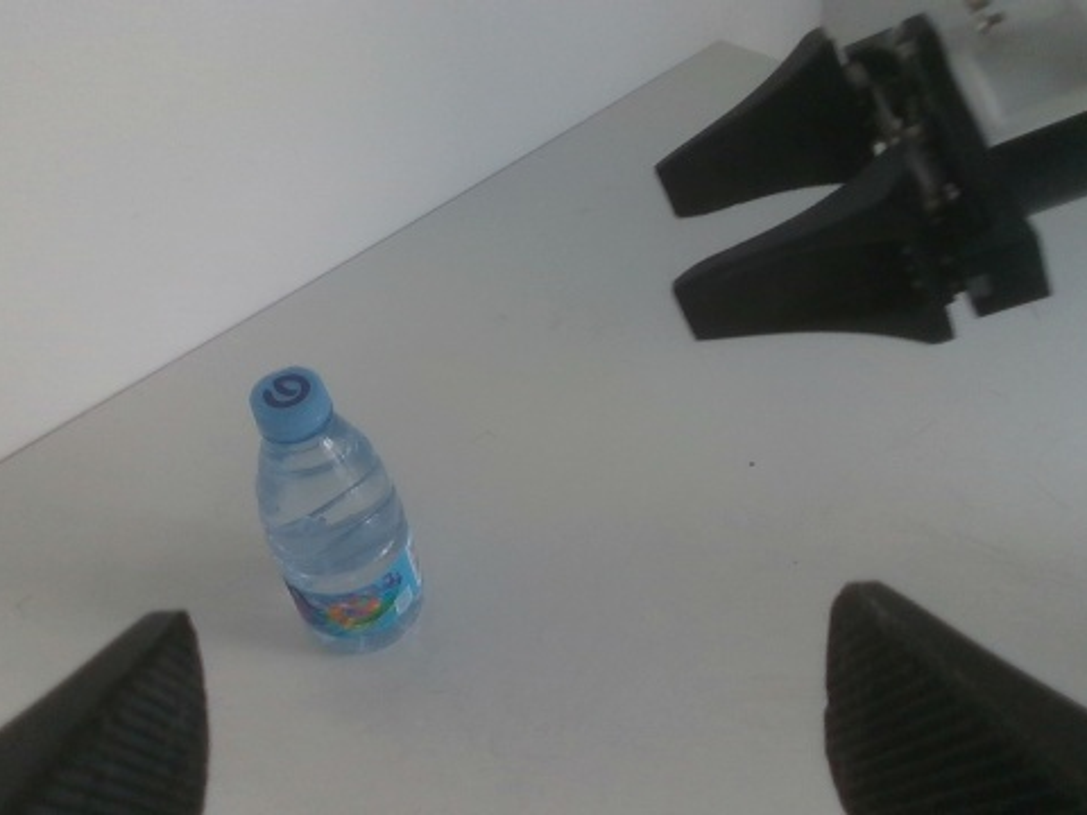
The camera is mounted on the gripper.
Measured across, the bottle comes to 6.1 centimeters.
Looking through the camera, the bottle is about 45.0 centimeters away.
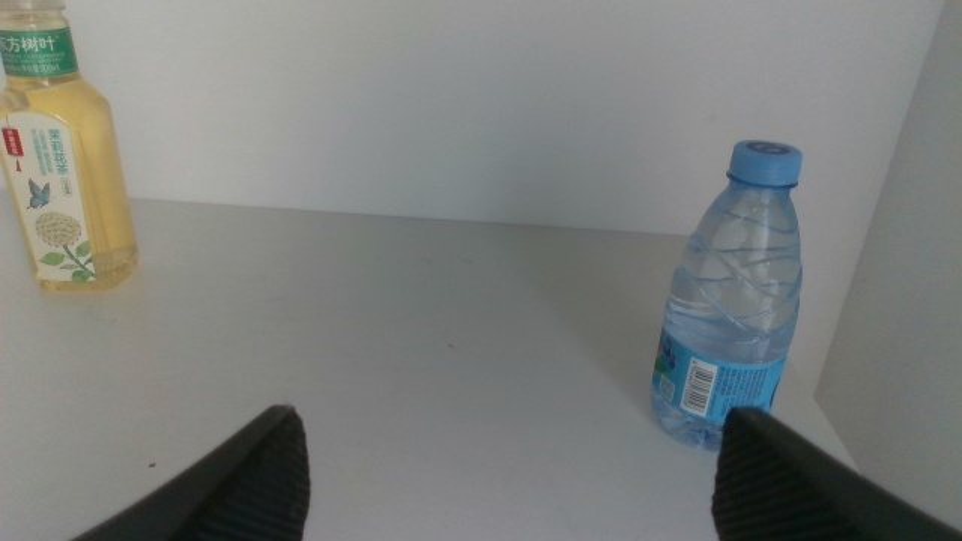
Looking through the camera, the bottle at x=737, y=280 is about 33.4 centimeters away.
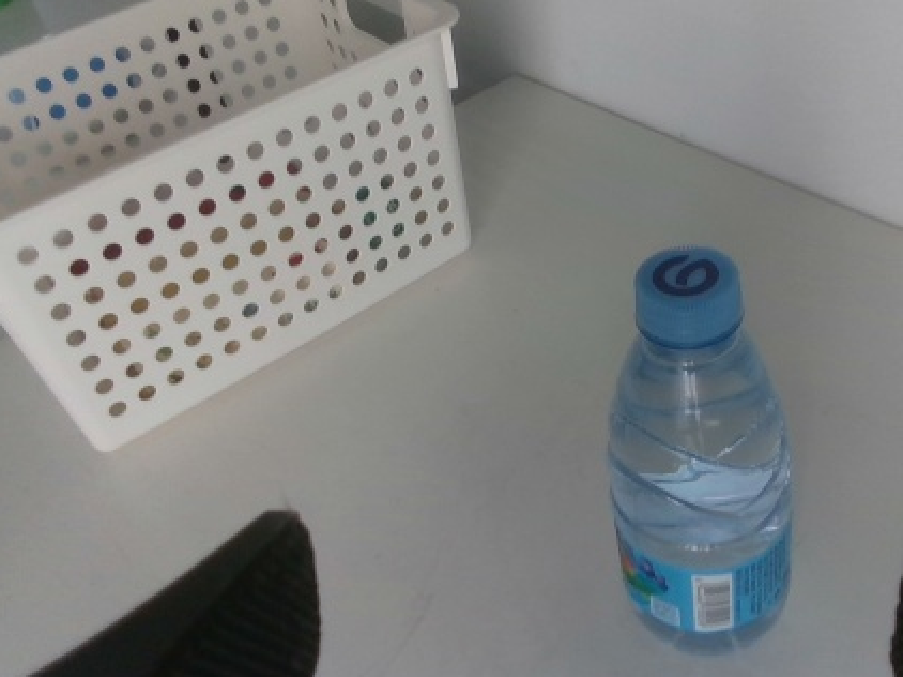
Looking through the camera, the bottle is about 27.9 centimeters away.
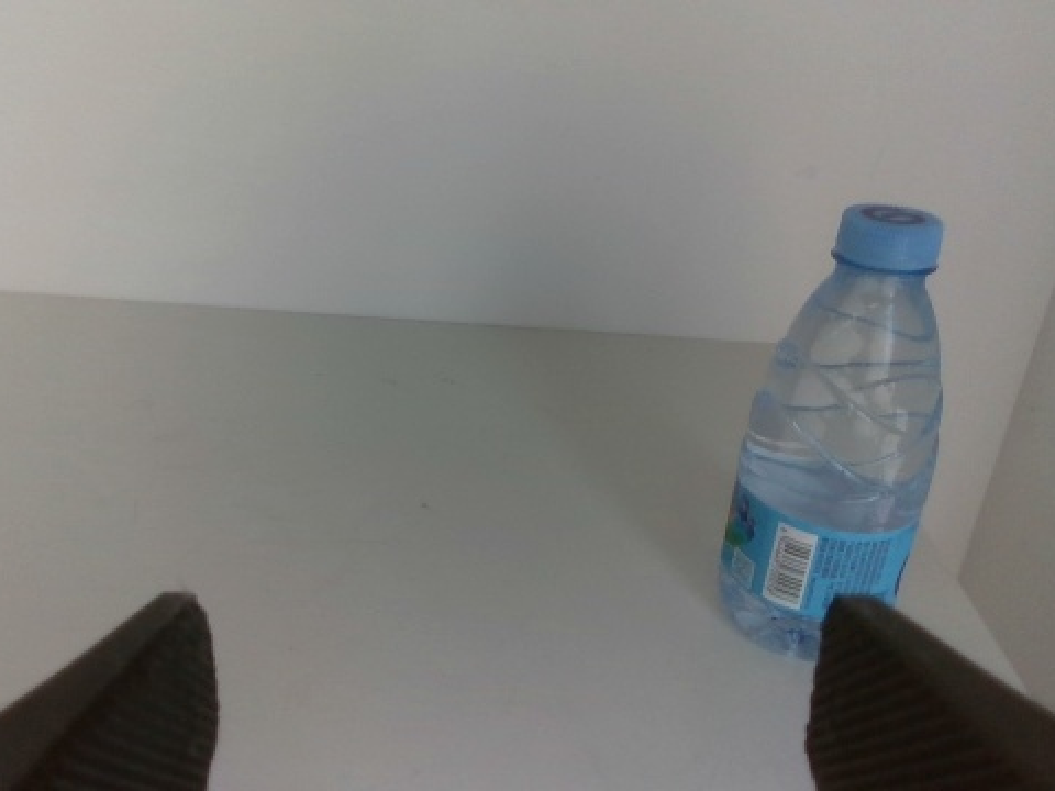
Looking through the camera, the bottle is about 33.8 centimeters away.
